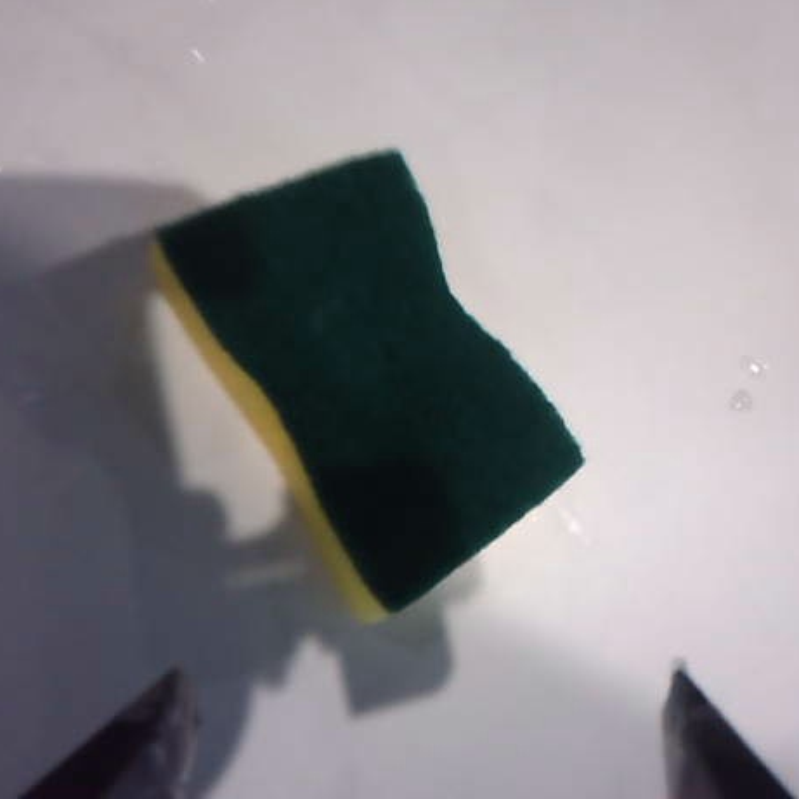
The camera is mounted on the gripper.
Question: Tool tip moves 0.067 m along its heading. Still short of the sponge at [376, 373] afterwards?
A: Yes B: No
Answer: A: Yes

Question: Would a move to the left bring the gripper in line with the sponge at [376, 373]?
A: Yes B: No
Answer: A: Yes

